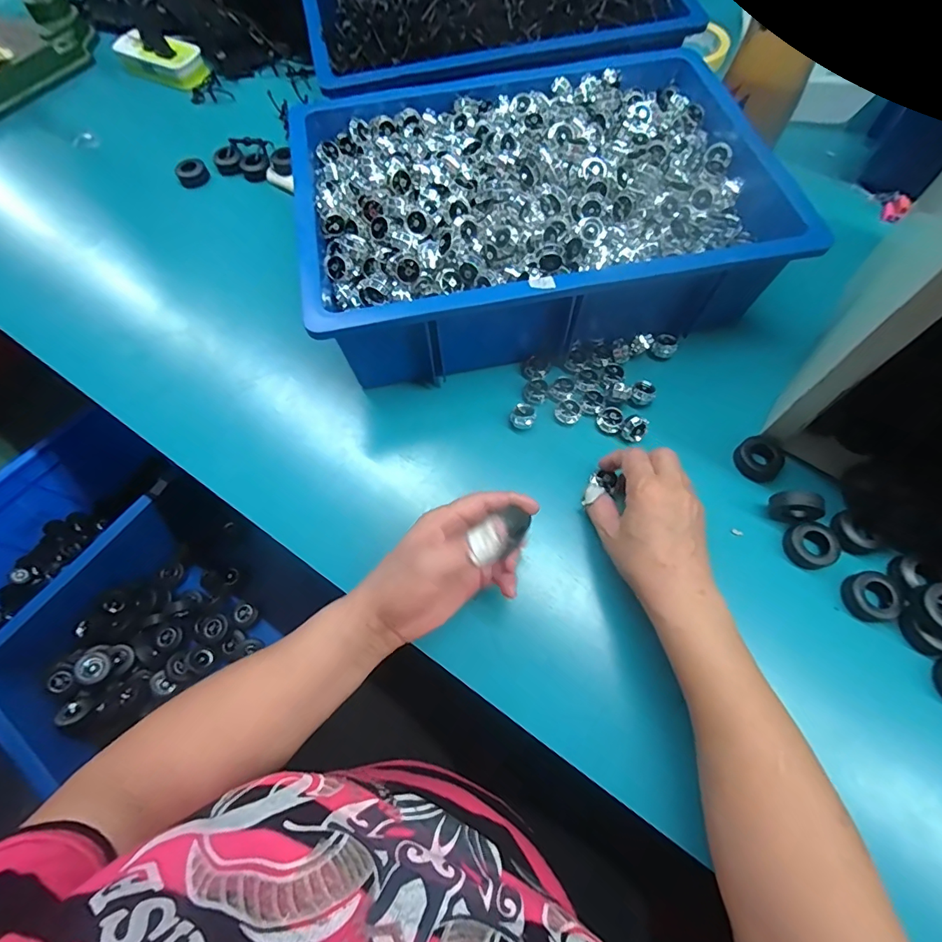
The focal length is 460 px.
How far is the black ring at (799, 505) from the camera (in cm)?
38.5
